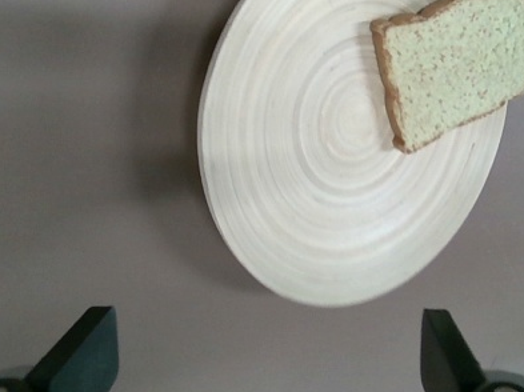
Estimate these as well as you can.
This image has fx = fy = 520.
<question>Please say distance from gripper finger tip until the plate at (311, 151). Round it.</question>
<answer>10 inches</answer>
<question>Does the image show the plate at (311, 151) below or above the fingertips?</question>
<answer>above</answer>
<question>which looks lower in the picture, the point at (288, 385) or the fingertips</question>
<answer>the point at (288, 385)</answer>
